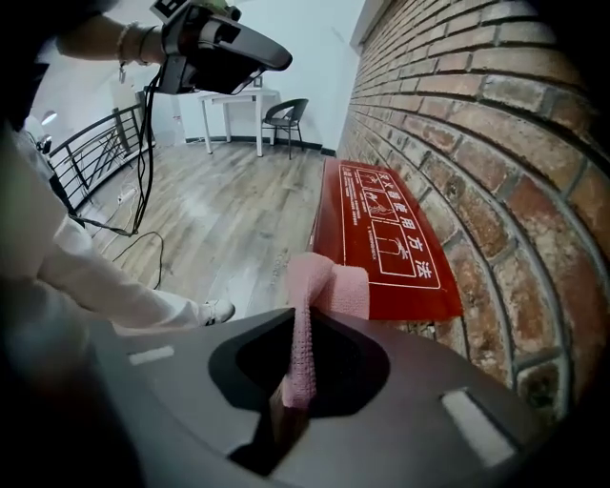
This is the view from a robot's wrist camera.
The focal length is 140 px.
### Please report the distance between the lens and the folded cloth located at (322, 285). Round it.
approx. 12cm

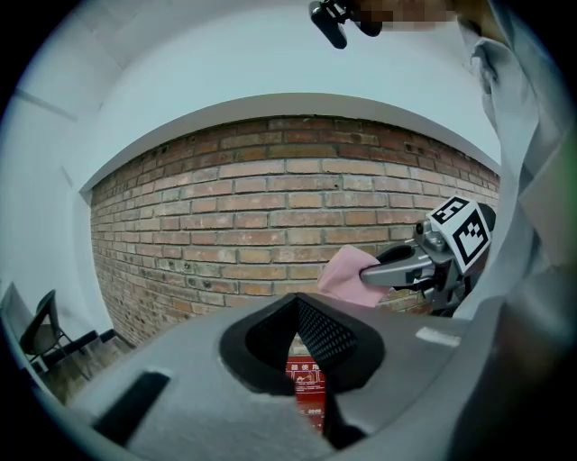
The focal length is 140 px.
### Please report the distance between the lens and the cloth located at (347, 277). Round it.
approx. 19cm

